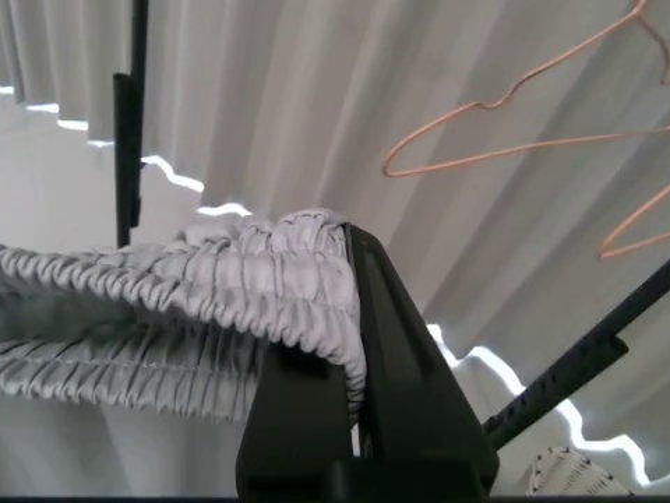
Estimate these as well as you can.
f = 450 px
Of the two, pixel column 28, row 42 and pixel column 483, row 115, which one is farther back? pixel column 28, row 42
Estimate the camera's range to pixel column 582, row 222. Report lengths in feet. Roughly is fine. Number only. 4
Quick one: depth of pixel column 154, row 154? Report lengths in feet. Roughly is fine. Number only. 6
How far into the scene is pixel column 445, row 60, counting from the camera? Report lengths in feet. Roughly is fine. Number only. 4
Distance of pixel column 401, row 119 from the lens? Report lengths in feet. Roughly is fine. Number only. 4
